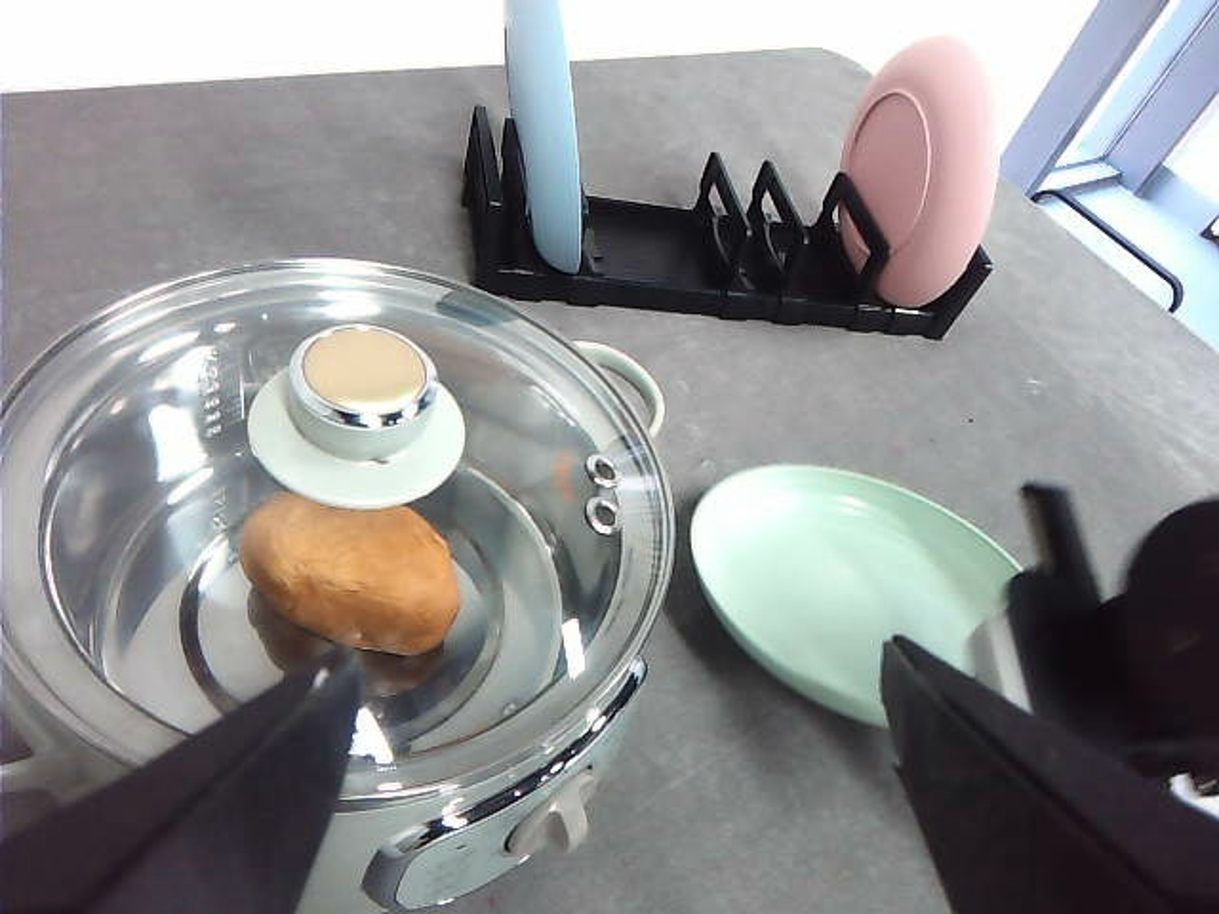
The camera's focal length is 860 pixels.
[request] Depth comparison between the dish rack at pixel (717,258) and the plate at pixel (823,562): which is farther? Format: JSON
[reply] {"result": "dish rack"}
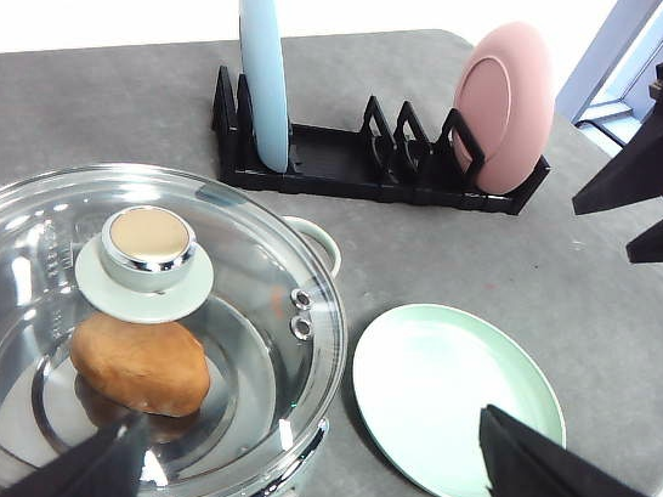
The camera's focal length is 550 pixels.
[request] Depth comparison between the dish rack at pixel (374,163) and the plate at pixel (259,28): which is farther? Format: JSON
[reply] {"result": "dish rack"}
